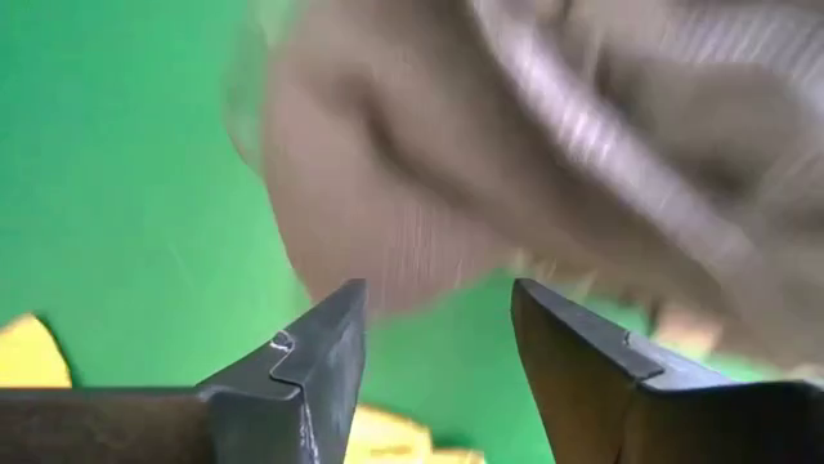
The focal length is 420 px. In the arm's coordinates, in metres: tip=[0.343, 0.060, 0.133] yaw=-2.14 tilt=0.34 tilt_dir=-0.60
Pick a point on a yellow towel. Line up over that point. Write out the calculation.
Yellow towel: pixel (32, 362)
Where the gripper would land: (427, 259)
Offset right in the picture ≈ -0.226 m
Offset up in the picture ≈ -0.059 m
Picture right, in the arm's axes = (cos(yaw), sin(yaw)) = (cos(-2.14), sin(-2.14)) = (-0.539, -0.842)
Picture up, in the arm's axes = (-sin(yaw), cos(yaw)) = (0.842, -0.539)
Move = offset right · picture right + offset up · picture up = -0.226 · (-0.539, -0.842) + (-0.059) · (0.842, -0.539) = (0.072, 0.222) m
Goal = tip + move = (0.343, 0.060) + (0.072, 0.222) = (0.415, 0.282) m
Distance to move = √(0.072² + 0.222²) = 0.233 m
Lined up to begin with (within 0.02 m)? 0.233 ≥ 0.02, so no
